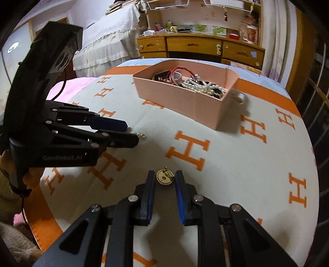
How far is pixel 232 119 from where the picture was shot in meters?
0.173

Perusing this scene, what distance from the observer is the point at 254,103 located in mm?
195

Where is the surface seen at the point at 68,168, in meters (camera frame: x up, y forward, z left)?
(-0.042, 0.153, 0.153)

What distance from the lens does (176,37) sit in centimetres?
80.0

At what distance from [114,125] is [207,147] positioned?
0.129m

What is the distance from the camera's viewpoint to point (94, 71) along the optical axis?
1386 millimetres

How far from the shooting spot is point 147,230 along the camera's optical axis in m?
0.098

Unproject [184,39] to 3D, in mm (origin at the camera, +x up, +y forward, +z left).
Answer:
(854, 788, -165)

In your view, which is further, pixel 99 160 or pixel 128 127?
pixel 128 127

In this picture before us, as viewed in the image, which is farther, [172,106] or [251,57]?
[251,57]

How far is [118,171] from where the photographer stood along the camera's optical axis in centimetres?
14.3

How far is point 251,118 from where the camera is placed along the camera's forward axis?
0.562ft

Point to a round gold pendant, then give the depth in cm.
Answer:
(165,176), 12.5 cm

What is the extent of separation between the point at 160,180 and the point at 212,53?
1067 millimetres

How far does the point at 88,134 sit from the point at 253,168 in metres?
0.181

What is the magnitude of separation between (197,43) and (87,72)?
1.661 metres

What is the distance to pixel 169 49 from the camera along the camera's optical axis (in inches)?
36.51

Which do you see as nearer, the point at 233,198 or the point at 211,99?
the point at 233,198
